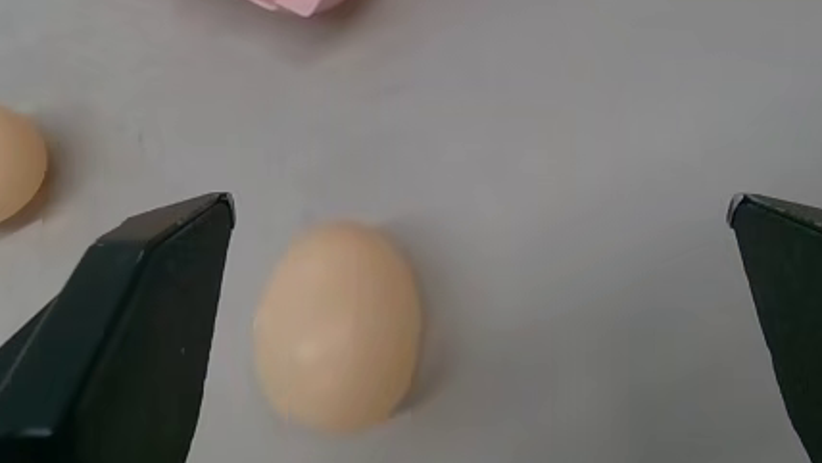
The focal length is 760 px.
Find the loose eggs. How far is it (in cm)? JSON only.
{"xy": [338, 325], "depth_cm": 15.6}
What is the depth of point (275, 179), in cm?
20.8
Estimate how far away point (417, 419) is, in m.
0.171
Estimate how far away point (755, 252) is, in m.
0.098
